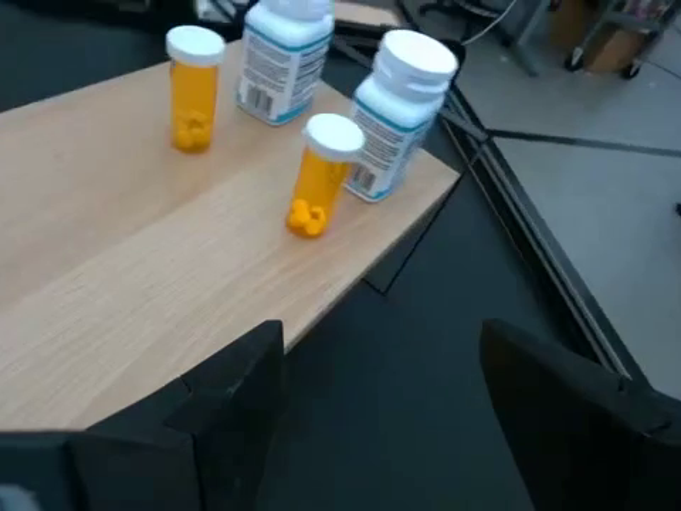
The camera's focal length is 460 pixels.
Prompt: Which side of the small round white bottle cap @ <195, 44>, left or right from the camera's view, is nearer to the white-capped bottle @ <399, 97> for a hand to reach in?
Response: right

Prompt: Would light from a torch held at the small round white bottle cap @ <195, 44> have to travel right or left across the picture to reach the white-capped bottle @ <399, 97>?
Response: right

Prompt: If you scatter-plot the objects' pixel coordinates on matplotlib's default y-up axes without inverting them, which of the small round white bottle cap @ <195, 44> or the small orange bottle @ <332, 134> is plotted higher?
Response: the small orange bottle

